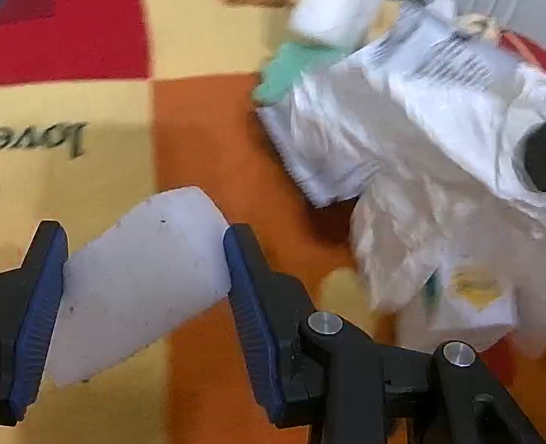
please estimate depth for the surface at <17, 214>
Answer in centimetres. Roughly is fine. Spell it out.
twenty centimetres
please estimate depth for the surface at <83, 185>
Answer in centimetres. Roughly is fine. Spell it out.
twenty-two centimetres
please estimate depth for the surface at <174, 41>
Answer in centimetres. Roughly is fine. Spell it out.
thirty centimetres
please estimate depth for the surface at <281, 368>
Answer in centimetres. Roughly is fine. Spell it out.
eight centimetres
